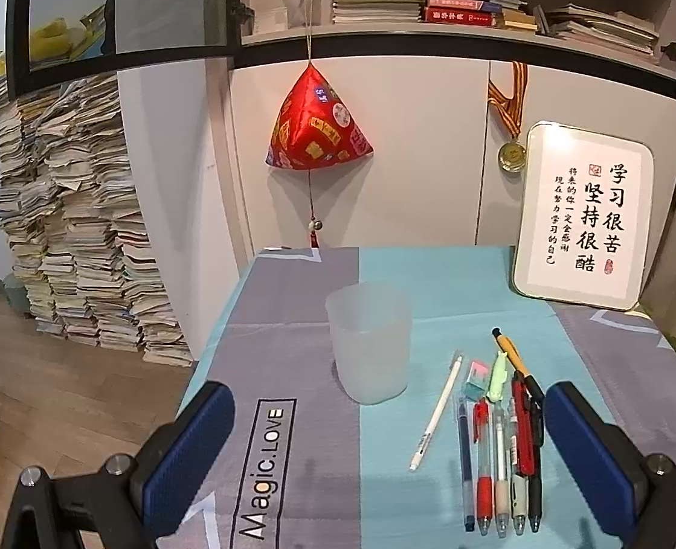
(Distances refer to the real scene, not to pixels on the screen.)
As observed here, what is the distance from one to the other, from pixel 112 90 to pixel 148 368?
86.4 cm

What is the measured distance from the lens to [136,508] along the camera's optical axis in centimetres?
5.9

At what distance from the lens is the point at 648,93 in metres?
0.53

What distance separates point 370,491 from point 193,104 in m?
0.71

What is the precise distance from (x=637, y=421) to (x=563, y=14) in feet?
2.93

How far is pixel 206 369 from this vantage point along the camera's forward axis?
15.39 inches

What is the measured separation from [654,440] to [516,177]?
60.5cm

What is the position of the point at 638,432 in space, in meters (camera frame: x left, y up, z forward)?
(-0.285, -0.157, 0.246)

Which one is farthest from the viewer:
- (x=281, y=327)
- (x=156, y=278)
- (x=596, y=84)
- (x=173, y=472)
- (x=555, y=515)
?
(x=156, y=278)

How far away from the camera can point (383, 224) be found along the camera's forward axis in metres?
0.80

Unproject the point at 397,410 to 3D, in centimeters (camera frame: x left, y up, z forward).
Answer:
(-5.3, -12.8, 32.9)

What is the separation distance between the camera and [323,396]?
35.2 centimetres

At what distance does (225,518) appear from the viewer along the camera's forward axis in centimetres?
24.2

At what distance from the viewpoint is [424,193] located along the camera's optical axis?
752mm

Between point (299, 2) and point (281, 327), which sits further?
point (299, 2)

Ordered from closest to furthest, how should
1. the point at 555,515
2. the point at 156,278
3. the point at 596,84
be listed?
the point at 555,515, the point at 596,84, the point at 156,278

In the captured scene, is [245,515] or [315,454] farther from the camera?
[315,454]

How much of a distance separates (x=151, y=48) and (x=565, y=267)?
0.66 metres

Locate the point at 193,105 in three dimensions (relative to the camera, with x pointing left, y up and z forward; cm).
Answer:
(29.6, 32.9, 64.3)

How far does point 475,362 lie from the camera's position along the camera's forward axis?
35.2 centimetres

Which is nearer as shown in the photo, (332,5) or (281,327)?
(281,327)

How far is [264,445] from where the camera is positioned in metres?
0.30

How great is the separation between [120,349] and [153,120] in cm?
89.6
